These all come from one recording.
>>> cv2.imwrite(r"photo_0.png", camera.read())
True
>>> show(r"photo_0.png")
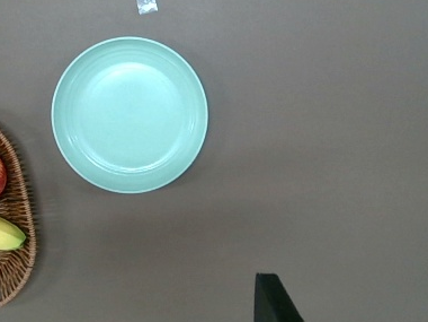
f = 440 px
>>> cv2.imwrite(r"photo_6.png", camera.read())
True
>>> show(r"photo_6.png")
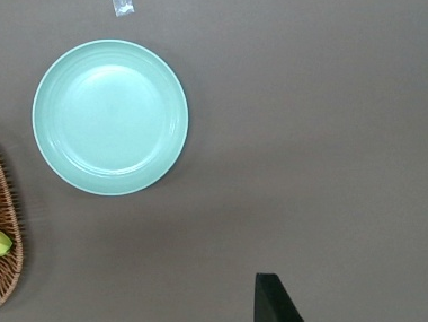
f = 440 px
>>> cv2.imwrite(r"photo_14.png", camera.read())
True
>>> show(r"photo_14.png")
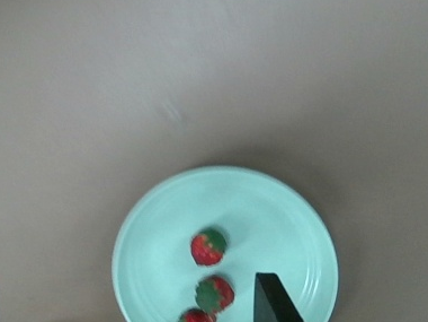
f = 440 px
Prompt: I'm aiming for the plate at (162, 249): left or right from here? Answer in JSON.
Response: {"value": "right"}

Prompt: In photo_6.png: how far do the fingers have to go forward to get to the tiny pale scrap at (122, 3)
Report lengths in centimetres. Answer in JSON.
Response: {"value_cm": 41.4}

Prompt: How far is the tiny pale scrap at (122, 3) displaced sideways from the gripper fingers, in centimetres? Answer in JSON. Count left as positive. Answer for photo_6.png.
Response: {"left_cm": 3.2}

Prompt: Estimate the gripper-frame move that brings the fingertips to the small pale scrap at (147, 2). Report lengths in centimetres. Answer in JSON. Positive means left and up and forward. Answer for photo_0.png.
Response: {"left_cm": -0.1, "up_cm": 17.3, "forward_cm": 41.3}

